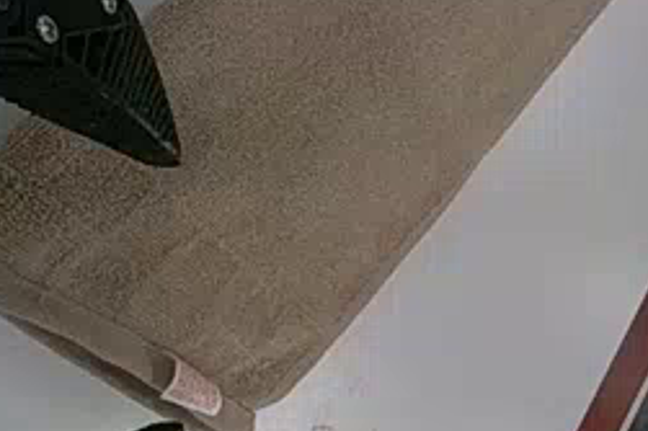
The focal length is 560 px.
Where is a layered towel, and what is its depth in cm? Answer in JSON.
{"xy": [189, 274], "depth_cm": 24.1}
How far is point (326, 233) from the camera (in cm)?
28.2
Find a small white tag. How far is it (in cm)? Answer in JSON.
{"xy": [194, 390], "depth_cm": 23.6}
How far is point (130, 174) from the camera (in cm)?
21.7
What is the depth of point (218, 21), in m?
0.22
